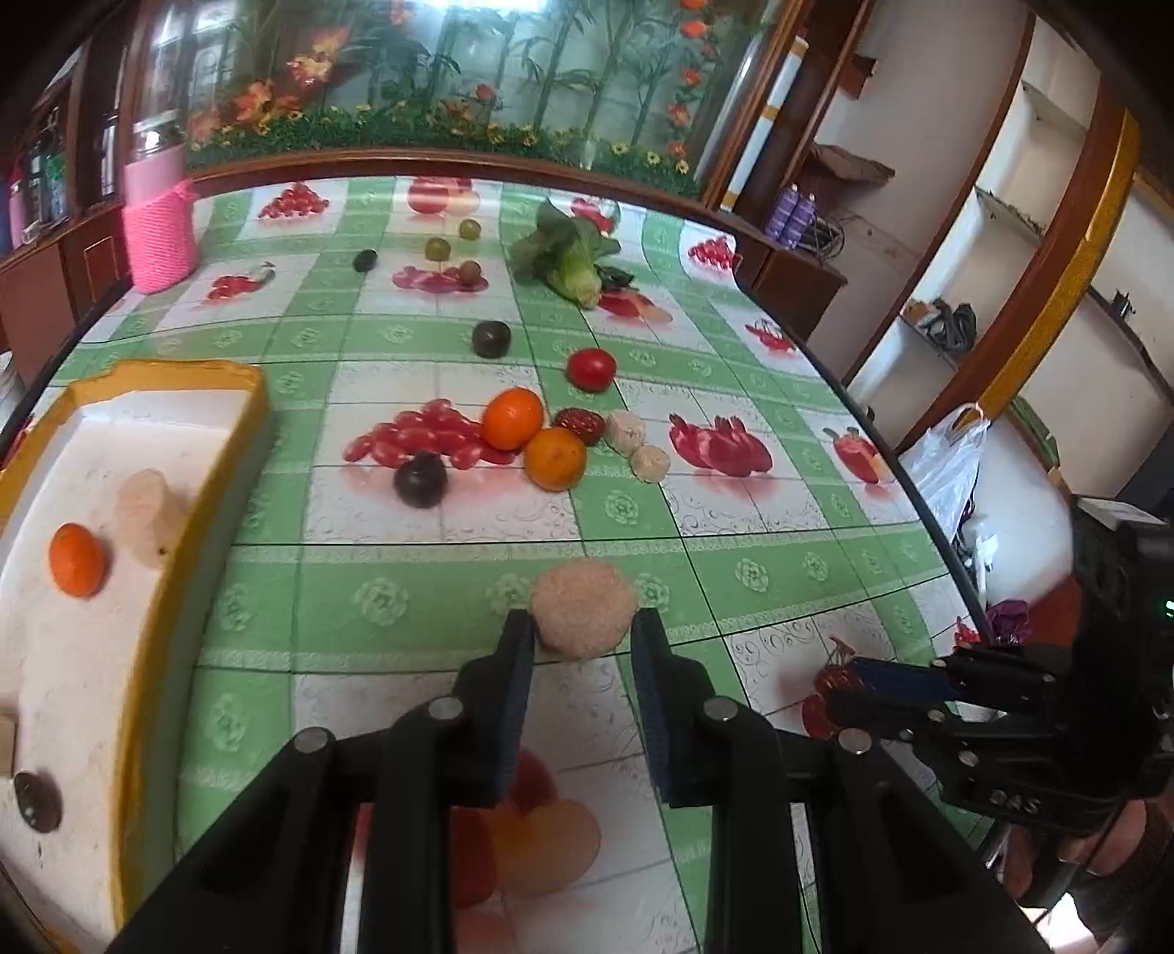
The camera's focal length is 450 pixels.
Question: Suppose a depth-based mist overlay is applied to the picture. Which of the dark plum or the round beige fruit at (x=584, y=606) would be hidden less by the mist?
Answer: The round beige fruit

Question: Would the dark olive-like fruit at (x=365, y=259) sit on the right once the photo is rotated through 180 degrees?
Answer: Yes

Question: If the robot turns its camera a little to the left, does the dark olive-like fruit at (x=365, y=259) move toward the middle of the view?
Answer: Yes

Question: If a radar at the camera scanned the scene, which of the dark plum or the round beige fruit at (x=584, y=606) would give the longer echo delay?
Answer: The dark plum

